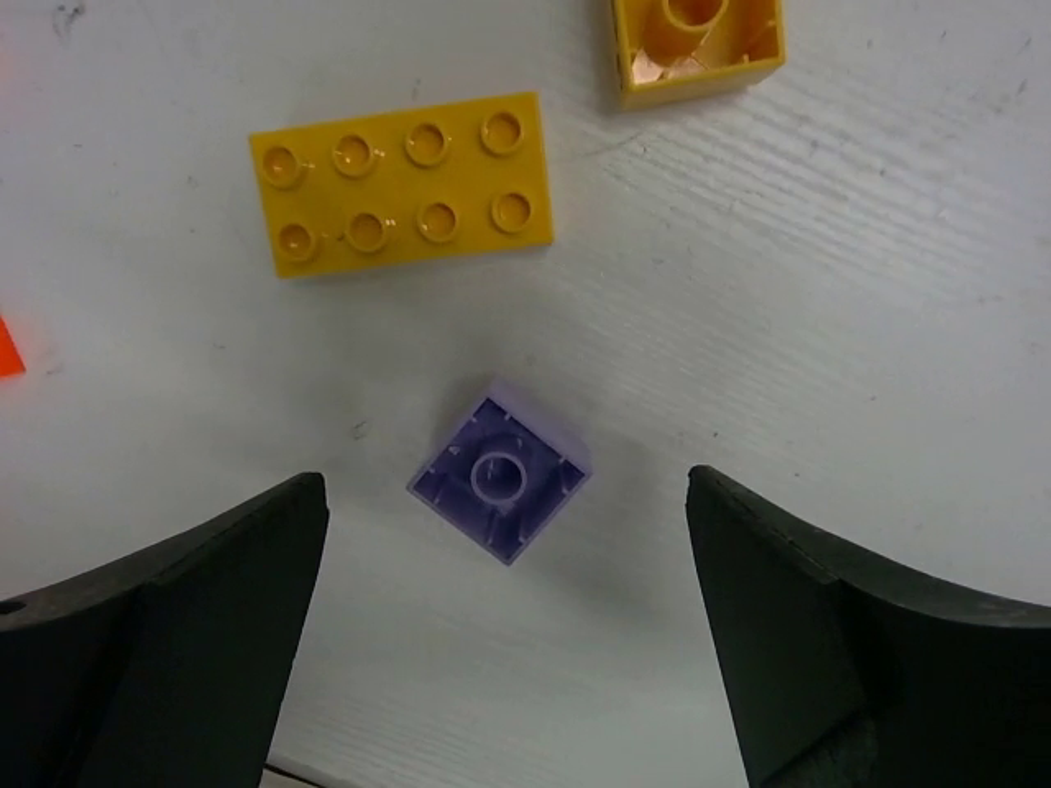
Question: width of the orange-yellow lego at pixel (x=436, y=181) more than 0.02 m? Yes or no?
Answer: Yes.

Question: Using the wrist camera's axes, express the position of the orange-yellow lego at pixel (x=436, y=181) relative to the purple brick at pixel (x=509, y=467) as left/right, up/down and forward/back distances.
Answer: Left 0.016 m, then up 0.063 m, then back 0.014 m.

